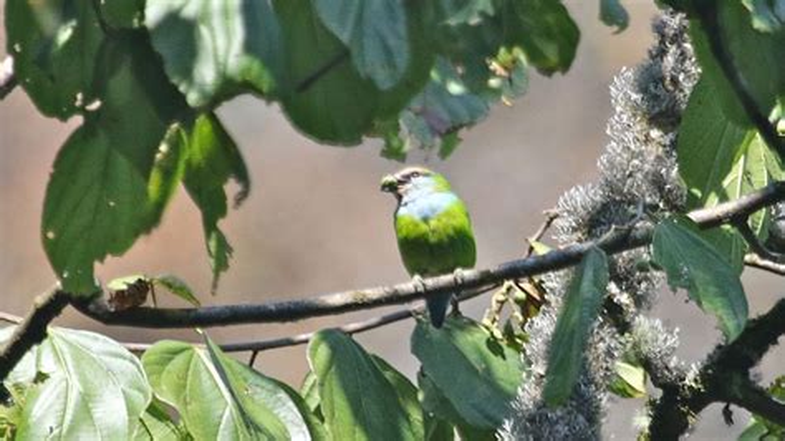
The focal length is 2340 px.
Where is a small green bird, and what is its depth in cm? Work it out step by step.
Location: (431, 229)
Opposite edges: (414, 168), (441, 325)
Apparent size = √((441 - 414)² + (325 - 168)²) = 159 px
Actual size ≈ 11.5 cm
Depth = focal length · actual size / apparent size = 2340 · 11.5 / 159 = 169.2 cm
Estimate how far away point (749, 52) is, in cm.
97.0
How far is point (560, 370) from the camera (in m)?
1.030
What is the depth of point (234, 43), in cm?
88.6
